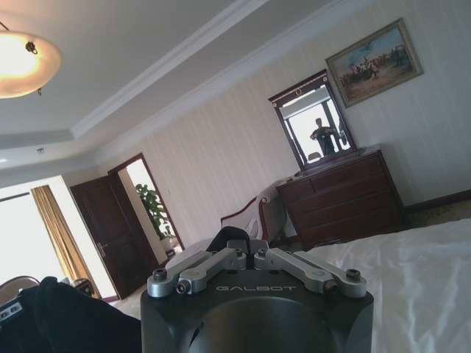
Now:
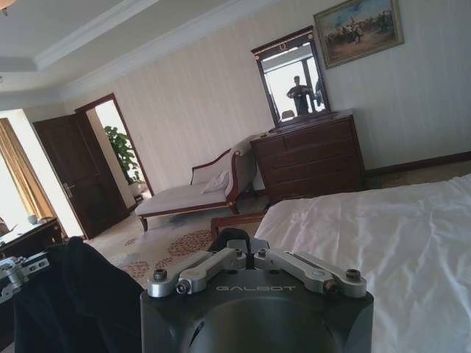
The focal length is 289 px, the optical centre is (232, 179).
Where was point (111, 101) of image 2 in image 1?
[140, 160]
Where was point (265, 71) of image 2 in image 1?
[285, 118]
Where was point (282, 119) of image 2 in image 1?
[308, 161]
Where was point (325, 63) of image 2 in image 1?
[344, 102]
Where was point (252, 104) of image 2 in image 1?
[274, 150]
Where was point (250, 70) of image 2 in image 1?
[270, 118]
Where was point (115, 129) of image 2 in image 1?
[145, 186]
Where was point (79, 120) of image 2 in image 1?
[112, 180]
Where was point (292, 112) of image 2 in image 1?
[318, 154]
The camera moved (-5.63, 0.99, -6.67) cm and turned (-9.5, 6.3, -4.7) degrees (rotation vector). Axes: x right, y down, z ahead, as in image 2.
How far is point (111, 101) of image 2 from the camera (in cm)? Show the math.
Match in image 1: (140, 160)
Lens distortion: small
Corrected for the turn = (140, 160) rotated by (9.5, -6.3, 4.7) degrees = (104, 99)
Parallax in x = 104 - 111 = -7 px, too small to triangulate
Estimated depth: about 451.4 cm
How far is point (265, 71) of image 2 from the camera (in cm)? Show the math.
Match in image 1: (285, 118)
Lens distortion: small
Corrected for the turn = (285, 118) rotated by (9.5, -6.3, 4.7) degrees = (261, 71)
Parallax in x = 261 - 265 = -4 px, too small to triangulate
Estimated depth: about 344.4 cm
